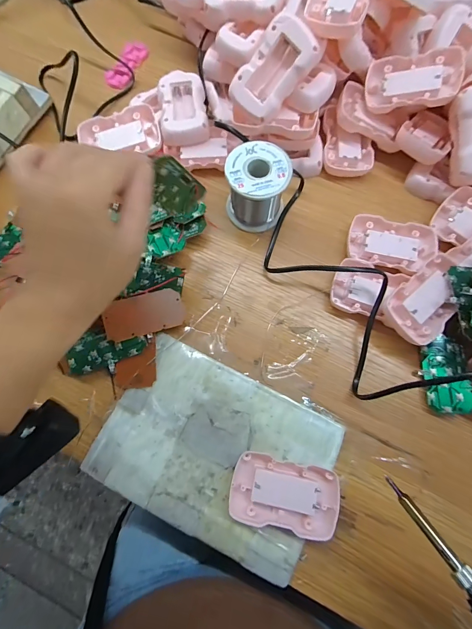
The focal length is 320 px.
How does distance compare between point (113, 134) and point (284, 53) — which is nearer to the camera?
point (284, 53)

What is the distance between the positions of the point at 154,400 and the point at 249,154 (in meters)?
0.249

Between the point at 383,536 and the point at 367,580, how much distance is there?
0.037 meters

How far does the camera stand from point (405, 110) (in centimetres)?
36.1

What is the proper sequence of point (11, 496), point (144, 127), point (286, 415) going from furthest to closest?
point (11, 496)
point (144, 127)
point (286, 415)

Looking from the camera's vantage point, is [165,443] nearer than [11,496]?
Yes

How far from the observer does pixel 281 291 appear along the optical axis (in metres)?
0.335

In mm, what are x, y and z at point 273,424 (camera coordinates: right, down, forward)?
(35, 101, 295)

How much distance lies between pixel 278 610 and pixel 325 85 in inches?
20.10

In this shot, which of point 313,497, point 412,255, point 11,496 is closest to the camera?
point 313,497

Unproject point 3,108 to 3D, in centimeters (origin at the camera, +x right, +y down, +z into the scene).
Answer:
(-25.1, -22.3, 34.6)

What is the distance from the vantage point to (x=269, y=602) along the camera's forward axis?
302 millimetres

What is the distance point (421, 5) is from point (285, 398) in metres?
0.391

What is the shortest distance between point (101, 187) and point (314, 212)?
248 millimetres

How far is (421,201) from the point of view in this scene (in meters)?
0.355

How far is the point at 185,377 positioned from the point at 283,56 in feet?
1.049

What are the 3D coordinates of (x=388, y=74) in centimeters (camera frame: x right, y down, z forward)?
(16.0, -25.1, 33.6)

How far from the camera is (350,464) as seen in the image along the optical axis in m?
0.291

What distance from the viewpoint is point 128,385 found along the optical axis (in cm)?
30.0

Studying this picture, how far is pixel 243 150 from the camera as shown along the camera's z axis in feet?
1.001

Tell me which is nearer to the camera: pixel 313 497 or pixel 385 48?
pixel 313 497

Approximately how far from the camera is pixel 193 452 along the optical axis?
0.290 m

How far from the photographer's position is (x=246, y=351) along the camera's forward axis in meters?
0.319
